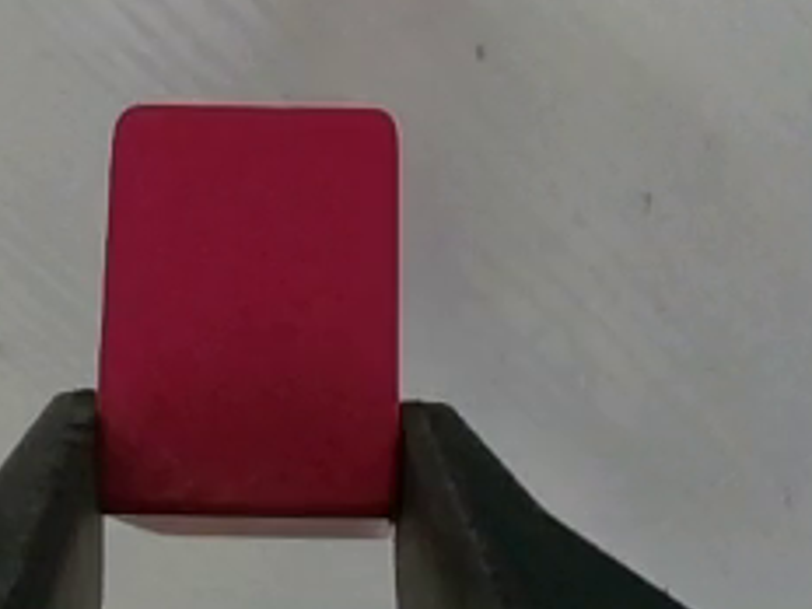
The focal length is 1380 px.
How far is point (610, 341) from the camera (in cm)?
21.6
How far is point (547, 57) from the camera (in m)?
0.199
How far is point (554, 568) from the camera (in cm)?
9.4
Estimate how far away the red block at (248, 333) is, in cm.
13.6
